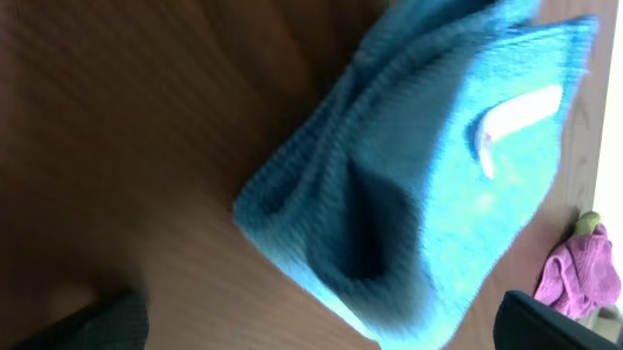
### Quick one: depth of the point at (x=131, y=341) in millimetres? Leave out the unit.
90

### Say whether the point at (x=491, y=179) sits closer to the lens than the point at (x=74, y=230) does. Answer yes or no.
No.

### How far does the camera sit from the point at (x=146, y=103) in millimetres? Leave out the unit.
86

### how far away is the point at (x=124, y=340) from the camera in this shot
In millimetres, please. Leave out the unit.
87

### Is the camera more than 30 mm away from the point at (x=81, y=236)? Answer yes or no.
Yes.

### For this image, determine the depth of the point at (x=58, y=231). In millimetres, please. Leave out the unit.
82

